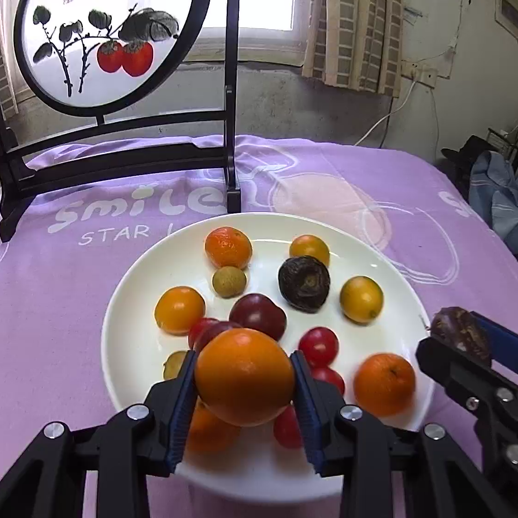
Please tell me the depth of the white plate as seen from the camera. Give it in mm. Return JSON. -> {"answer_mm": 198}
In this picture, how far from the camera is the purple cloth (mm)? Return JSON. -> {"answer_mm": 224}
width of the wrinkled dark purple fruit at pixel column 303, row 284 (mm)? Return JSON. -> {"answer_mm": 43}
distance from camera to the small orange-yellow fruit at pixel column 179, row 308 (mm)? Return JSON. -> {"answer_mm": 200}
Quick one: depth of the mandarin (mm)? Return JSON. -> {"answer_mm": 243}
